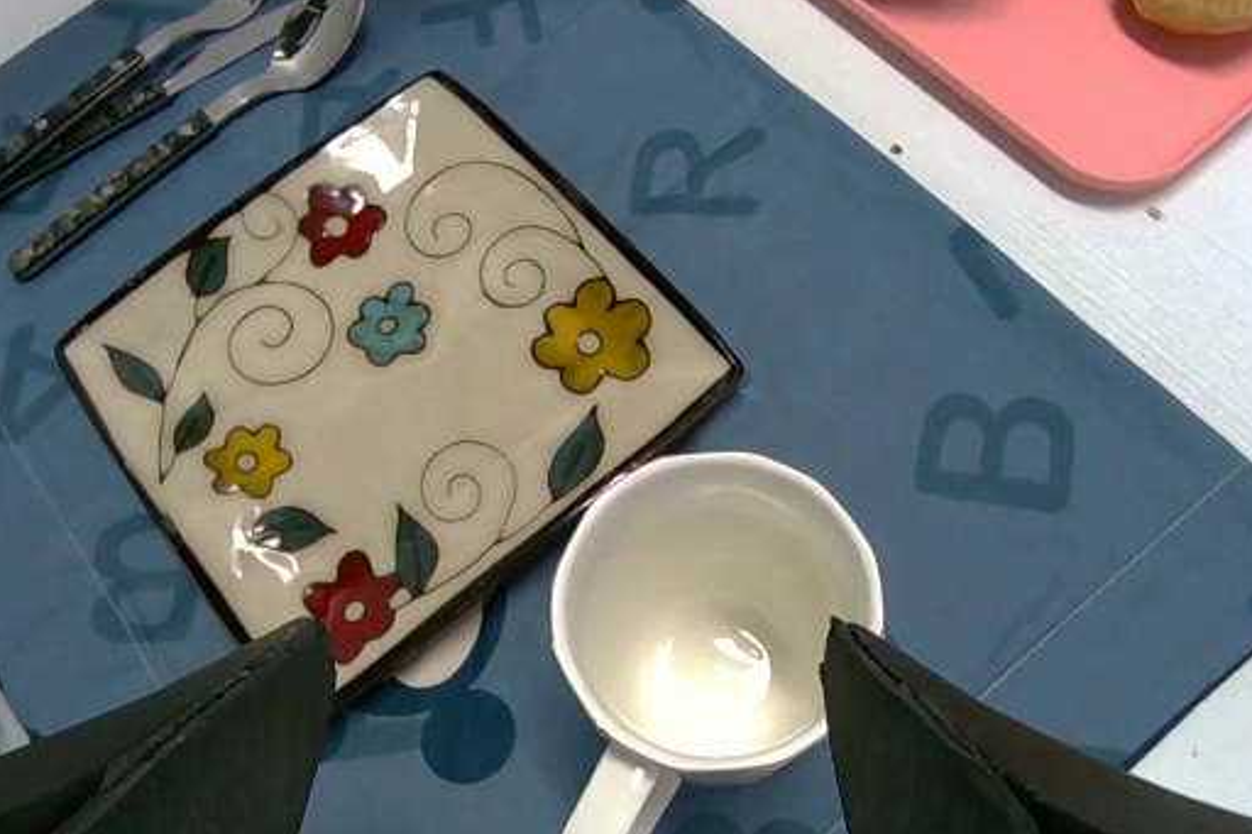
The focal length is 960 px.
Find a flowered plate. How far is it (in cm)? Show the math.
Pixel: (397, 363)
Opposite edges: (177, 543), (593, 210)
Span in pixels = sqrt((593 - 177)^2 + (543 - 210)^2) = 533 px
Physical span: about 21.4 cm
Depth = focal length * physical span / span in pixels = 960 * 21.4 / 533 = 38.5 cm
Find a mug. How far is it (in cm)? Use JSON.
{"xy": [705, 573], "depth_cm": 28.4}
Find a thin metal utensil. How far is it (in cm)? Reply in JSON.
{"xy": [238, 3], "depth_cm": 47.9}
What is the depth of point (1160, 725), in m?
0.322
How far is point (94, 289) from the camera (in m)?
0.433
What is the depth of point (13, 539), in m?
0.395
